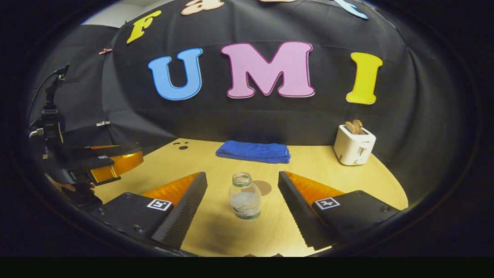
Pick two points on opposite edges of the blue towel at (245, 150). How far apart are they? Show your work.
Physical size ≈ 37.1 cm
Opposite edges: (217, 149), (289, 154)
Size in the image = √((289 − 217)² + (154 − 149)²) = 72 px
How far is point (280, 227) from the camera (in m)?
0.254
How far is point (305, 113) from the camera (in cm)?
56.9
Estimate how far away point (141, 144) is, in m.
0.735
